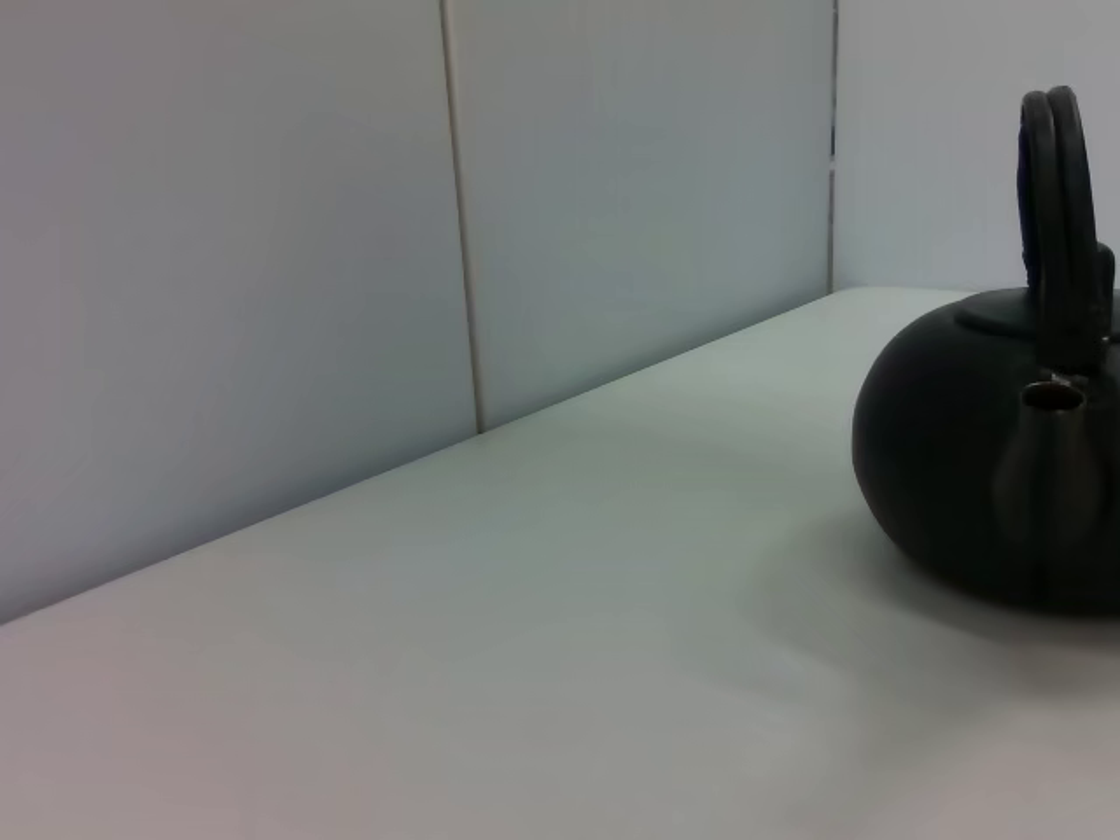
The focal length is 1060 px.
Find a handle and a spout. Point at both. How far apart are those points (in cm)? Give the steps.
Handle: pixel (1071, 270), depth: about 29.8 cm
Spout: pixel (1047, 489), depth: about 26.7 cm
Offset in the image plane: about 6.2 cm
Depth offset = 29.8 - 26.7 = 3.1 cm
Distance = sqrt(offset in the image plane^2 + depth offset^2) = sqrt(6.2^2 + 3.1^2) = 6.9 cm
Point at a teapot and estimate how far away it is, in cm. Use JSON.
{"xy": [986, 424], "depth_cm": 30.5}
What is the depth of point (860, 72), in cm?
77.5
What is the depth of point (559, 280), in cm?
57.8
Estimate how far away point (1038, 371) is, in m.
0.300
